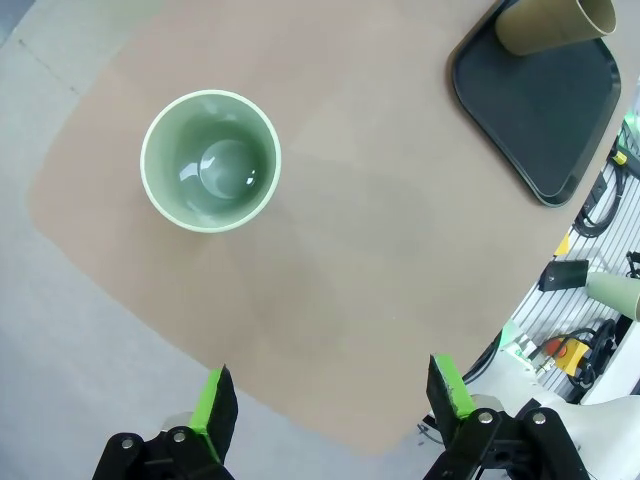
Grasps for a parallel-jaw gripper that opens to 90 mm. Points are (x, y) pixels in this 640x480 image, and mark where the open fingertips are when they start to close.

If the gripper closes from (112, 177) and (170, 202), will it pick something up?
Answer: No

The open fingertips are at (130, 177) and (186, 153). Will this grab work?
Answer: Yes

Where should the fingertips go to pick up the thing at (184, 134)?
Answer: [[218, 237], [274, 117]]

